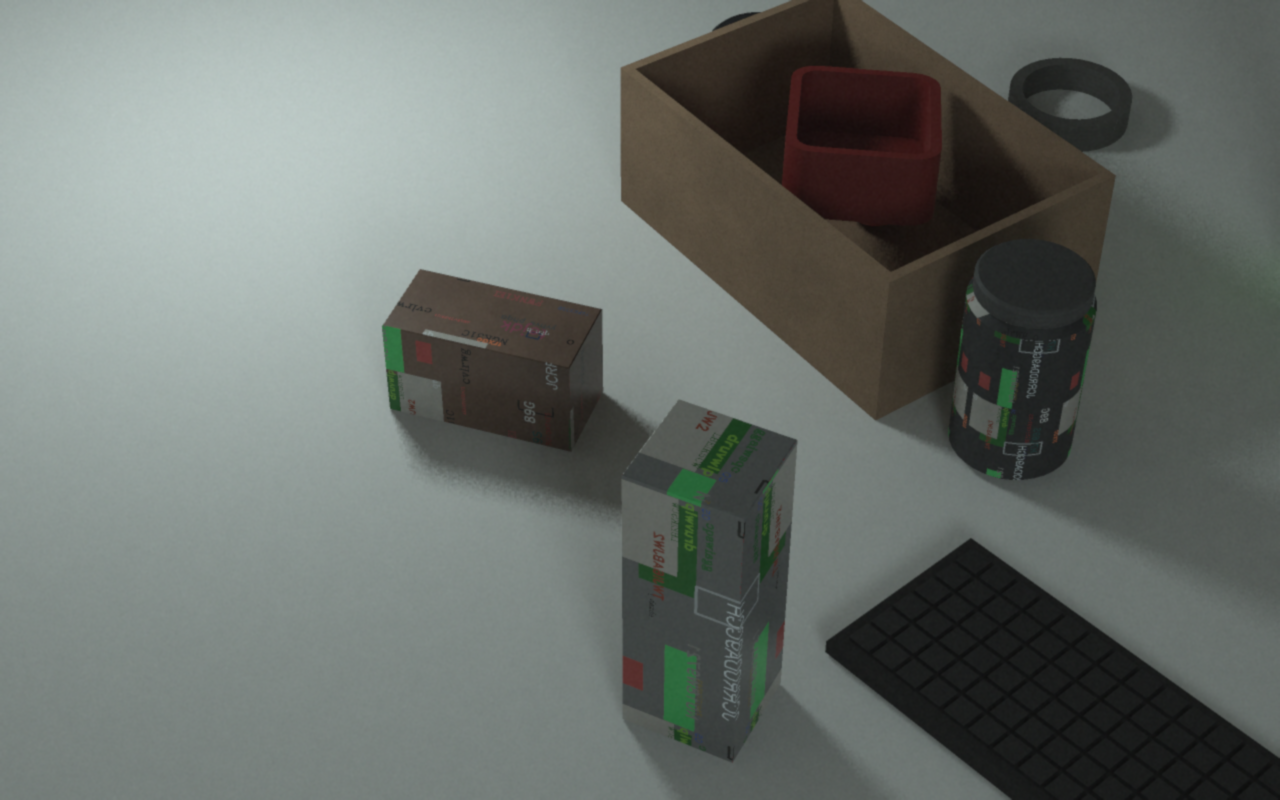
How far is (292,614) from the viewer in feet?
4.44

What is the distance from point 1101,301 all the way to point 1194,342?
7.4cm

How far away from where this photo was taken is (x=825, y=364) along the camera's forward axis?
1.51 meters

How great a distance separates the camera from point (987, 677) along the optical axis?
1295mm

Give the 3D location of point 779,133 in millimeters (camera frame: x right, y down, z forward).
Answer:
(109, -208, 1719)

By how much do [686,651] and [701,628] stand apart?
2.5 centimetres

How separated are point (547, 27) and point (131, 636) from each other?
71.9 cm

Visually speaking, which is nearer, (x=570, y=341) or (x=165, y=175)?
(x=570, y=341)

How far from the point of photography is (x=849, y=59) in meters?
1.68

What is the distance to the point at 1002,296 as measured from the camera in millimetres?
1354

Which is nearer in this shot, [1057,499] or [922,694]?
[922,694]

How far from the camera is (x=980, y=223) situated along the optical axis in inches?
64.02

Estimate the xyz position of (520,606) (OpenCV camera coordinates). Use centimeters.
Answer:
(-7.4, 12.8, 135.9)

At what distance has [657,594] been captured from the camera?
1205mm

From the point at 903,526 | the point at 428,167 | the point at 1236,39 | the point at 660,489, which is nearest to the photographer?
the point at 660,489

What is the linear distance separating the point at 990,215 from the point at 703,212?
0.22 meters

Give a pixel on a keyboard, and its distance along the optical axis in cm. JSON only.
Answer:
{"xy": [1043, 693], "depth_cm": 128.6}

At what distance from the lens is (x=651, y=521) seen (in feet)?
3.84
